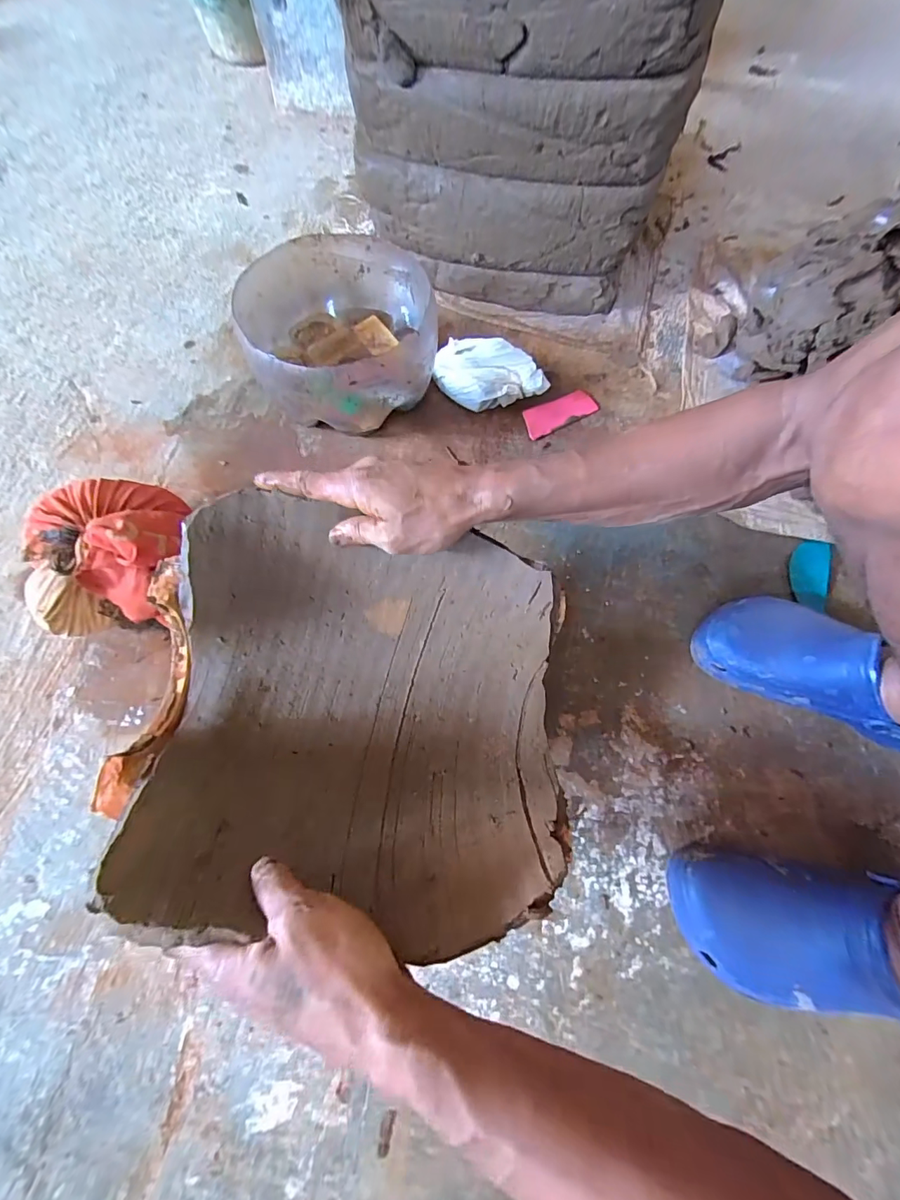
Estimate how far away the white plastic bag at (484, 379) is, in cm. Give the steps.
Edges: (433, 378), (547, 378)
True size ≈ 15.6 cm
Size in pixels = 547 − 433 = 114 px
Focal length ≈ 470 px
Distance = focal length × true size / size in pixels = 470 × 15.6 / 114 = 64.3 cm
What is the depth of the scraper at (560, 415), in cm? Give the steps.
Edges: (525, 427), (596, 402)
True size ≈ 10.6 cm
Size in pixels = √((596 − 525)² + (427 − 402)²) = 75 px
Distance = focal length × true size / size in pixels = 470 × 10.6 / 75 = 66.4 cm
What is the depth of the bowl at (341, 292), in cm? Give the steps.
Edges: (234, 333), (438, 333)
True size ≈ 27.4 cm
Size in pixels = 438 − 234 = 204 px
Distance = focal length × true size / size in pixels = 470 × 27.4 / 204 = 63.1 cm
